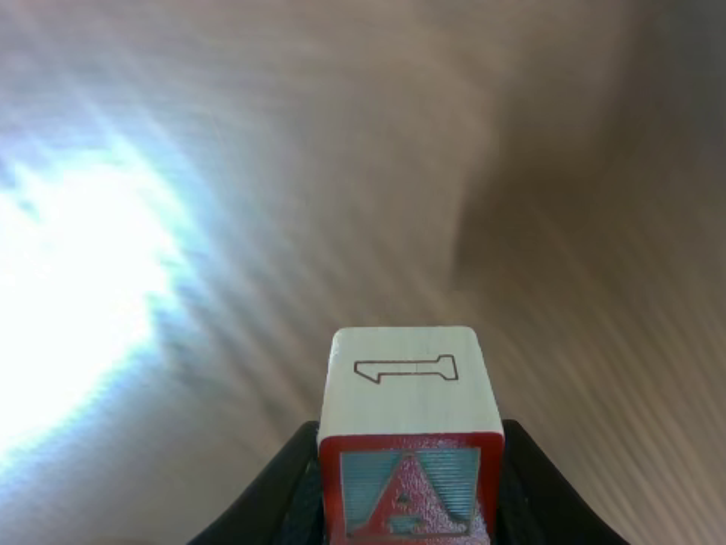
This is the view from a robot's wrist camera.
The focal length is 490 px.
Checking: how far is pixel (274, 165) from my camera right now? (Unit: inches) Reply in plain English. That's 6.4 inches.
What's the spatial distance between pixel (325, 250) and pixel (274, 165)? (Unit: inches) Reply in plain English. Just about 1.3 inches.
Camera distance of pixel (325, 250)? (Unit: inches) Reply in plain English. 6.8 inches, roughly.
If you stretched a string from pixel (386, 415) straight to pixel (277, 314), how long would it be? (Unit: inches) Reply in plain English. roughly 4.0 inches
